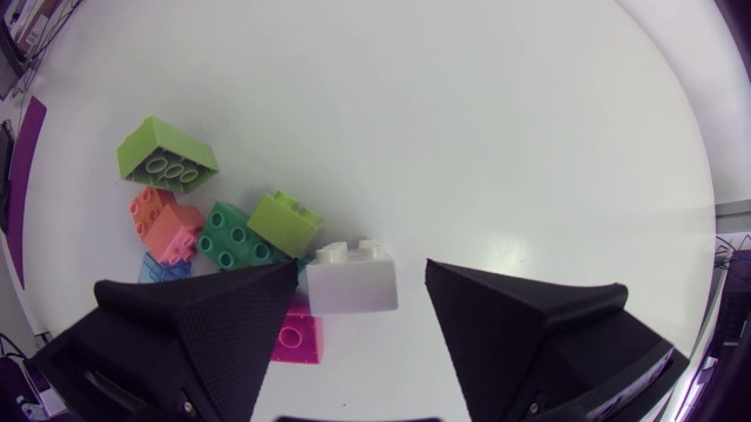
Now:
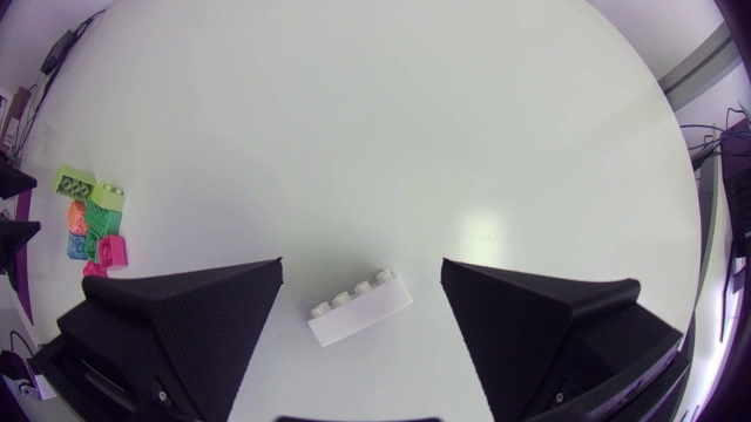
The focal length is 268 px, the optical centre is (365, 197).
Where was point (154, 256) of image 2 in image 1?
[400, 342]
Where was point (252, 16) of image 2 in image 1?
[534, 29]
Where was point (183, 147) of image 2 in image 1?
[482, 189]
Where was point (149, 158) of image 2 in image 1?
[402, 178]
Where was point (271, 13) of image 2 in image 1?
[554, 41]
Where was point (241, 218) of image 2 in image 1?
hidden
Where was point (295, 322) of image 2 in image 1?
hidden
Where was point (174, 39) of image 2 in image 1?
out of view
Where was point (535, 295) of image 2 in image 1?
on the gripper
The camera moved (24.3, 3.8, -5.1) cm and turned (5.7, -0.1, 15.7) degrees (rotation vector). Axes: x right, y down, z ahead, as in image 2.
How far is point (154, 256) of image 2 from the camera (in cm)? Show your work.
In image 1: (400, 342)
Lens distortion: too large to triangulate
Depth by eye ~ 18.7 cm
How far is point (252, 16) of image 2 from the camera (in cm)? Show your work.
In image 1: (534, 29)
Lens distortion: too large to triangulate
Depth by eye ~ 24.1 cm
